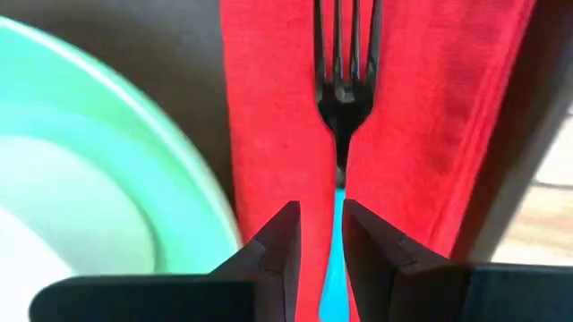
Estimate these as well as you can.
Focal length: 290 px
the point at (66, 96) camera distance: 15.8 centimetres
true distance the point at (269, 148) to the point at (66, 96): 11.7 centimetres
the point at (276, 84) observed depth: 13.0 centimetres
